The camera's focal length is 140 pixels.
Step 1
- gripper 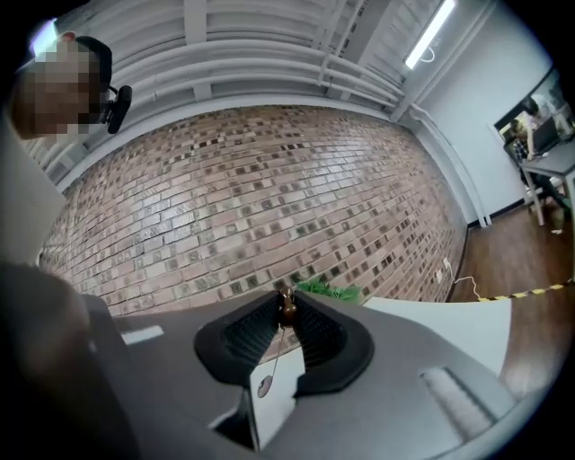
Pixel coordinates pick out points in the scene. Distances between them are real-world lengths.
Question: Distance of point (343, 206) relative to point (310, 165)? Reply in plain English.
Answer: My estimate is 31.9 cm.

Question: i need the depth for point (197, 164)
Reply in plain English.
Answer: 62.8 cm from the camera.

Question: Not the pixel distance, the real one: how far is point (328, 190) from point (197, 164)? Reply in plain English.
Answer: Looks like 75.9 cm.

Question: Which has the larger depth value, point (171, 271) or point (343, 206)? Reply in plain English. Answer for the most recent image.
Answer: Point (343, 206) sits farther back.

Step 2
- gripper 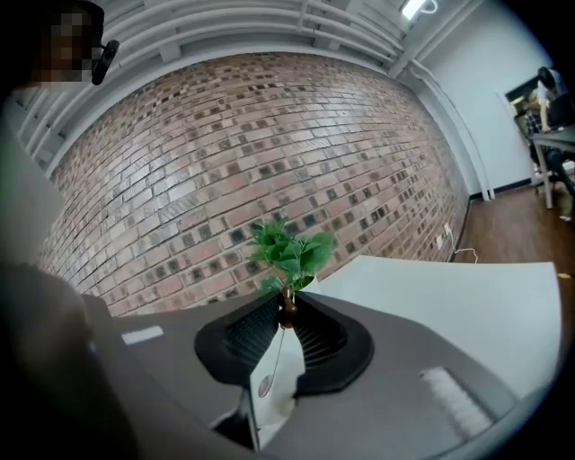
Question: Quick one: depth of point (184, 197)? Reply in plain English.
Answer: Its depth is about 41.6 cm.

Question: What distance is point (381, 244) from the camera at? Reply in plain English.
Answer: 58.0 cm or so.

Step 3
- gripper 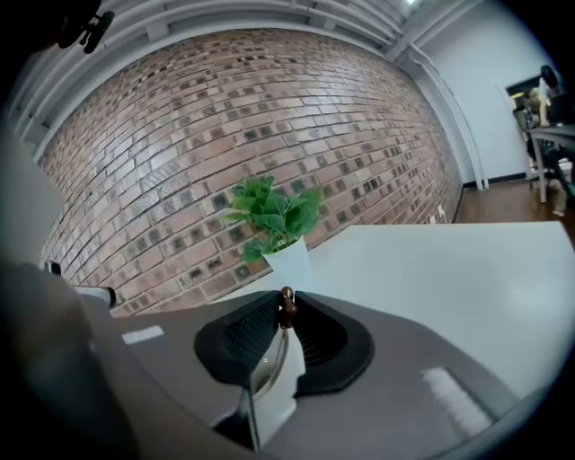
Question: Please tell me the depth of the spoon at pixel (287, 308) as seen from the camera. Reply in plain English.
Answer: The depth is 9.7 cm.

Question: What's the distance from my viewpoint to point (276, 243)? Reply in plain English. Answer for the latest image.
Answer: The depth is 29.4 cm.

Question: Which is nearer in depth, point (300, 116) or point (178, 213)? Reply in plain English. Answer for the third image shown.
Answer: Point (178, 213), I think.

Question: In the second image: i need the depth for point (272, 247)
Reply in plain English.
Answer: 32.9 cm.

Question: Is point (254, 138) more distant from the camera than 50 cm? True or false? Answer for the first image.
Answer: True

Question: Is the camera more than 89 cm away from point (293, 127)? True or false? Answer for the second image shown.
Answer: False

